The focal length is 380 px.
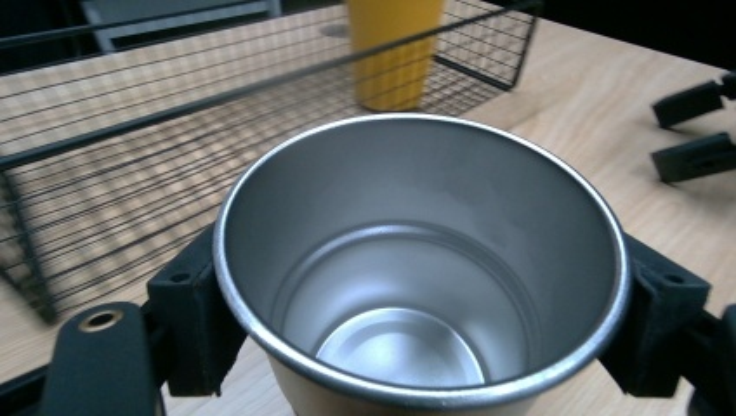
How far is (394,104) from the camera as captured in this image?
0.984ft

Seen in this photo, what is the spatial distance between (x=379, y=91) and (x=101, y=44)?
5.329 feet

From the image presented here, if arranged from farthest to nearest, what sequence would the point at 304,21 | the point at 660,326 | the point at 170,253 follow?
1. the point at 304,21
2. the point at 170,253
3. the point at 660,326

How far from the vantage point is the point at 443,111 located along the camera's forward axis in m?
0.315

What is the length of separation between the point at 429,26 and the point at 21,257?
27.8 cm

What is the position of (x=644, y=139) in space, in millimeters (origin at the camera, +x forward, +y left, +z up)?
(294, -218, 54)

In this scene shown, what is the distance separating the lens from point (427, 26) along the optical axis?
0.869 feet

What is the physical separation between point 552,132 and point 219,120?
0.861 ft

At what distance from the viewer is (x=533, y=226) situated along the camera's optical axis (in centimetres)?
9.1

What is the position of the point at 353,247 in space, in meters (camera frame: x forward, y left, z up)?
(0.112, 0.004, -0.011)

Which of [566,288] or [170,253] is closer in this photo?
[566,288]

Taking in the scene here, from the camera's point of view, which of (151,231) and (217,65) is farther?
(217,65)

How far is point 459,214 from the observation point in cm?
10.4

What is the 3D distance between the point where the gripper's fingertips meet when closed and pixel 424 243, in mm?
8

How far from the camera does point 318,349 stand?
0.112m

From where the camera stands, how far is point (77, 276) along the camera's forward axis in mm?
186

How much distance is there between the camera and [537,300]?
0.091 m

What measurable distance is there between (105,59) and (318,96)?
0.231 meters

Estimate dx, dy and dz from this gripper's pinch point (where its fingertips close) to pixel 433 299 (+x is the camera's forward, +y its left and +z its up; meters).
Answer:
(0.006, -0.011, -0.021)

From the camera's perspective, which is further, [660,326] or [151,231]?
[151,231]

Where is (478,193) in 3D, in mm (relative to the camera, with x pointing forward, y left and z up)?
(99, -29, 4)

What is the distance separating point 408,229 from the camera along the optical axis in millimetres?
112

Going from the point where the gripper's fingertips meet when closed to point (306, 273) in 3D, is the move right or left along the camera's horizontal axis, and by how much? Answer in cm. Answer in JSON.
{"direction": "left", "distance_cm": 2.6}

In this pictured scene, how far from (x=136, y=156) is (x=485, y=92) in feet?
0.941

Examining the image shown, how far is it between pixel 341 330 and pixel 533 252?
2.44 inches

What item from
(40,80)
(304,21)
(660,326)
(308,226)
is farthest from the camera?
(304,21)

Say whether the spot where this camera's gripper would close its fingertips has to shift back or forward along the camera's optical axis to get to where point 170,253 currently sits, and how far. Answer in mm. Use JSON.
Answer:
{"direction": "forward", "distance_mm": 85}
